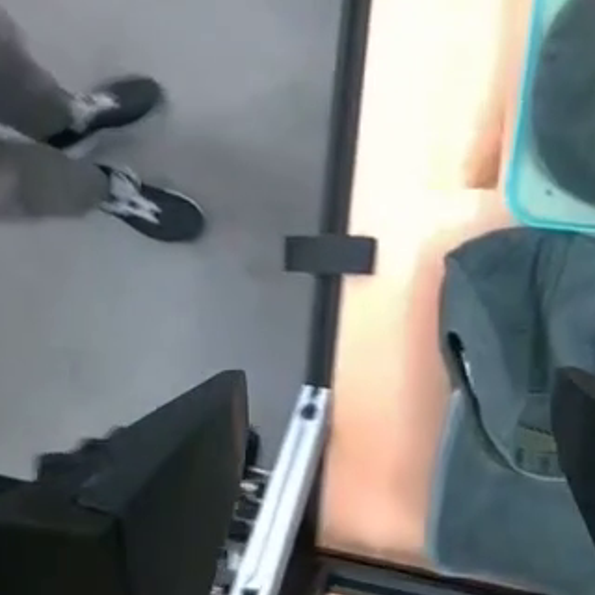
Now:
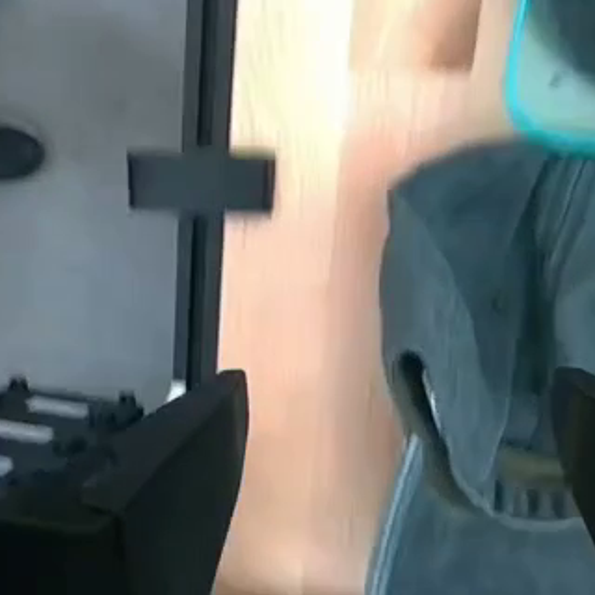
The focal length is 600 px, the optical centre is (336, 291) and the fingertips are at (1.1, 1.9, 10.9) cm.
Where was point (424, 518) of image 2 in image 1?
[467, 466]
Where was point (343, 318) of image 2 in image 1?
[416, 342]
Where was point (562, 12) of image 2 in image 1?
[545, 153]
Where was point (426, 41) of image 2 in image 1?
[467, 172]
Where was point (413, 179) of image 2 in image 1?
[460, 249]
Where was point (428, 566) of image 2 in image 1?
[471, 505]
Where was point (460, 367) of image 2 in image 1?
[487, 357]
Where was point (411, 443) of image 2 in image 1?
[454, 396]
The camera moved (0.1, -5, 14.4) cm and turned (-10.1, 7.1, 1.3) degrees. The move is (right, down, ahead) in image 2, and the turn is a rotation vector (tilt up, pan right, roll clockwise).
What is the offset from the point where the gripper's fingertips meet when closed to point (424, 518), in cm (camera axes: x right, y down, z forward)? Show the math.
Same point in image 1: (467, 466)
Lens distortion: small
Without the rotation = (467, 466) rotated by (10.1, -7.1, -1.3) degrees = (390, 351)
Parallax in y = 351 − 518 = -167 px
Pixels from centre = 351 − 291 = 60 px
Depth = (focal length × move down − pixels from centre × move ahead) / parallax = (600 × (-5) − 60 × 14.4) / (-167) = (-3000 − 864) / (-167) = -3864 / (-167) = 23.1 cm
Right of the camera = (x − centre x) × depth / focal length = (424 − 336) × 23.1 / 600 = 3.4 cm
Down from the camera = (y − centre y) × depth / focal length = (518 − 291) × 23.1 / 600 = 8.7 cm
From the fingertips = (right, down, depth) − fingertips = (3.4, 8.7, 23.1) − (1.1, 1.9, 10.9) = (2.3, 6.8, 12.2) cm
Would the fingertips close on that exact spot? no
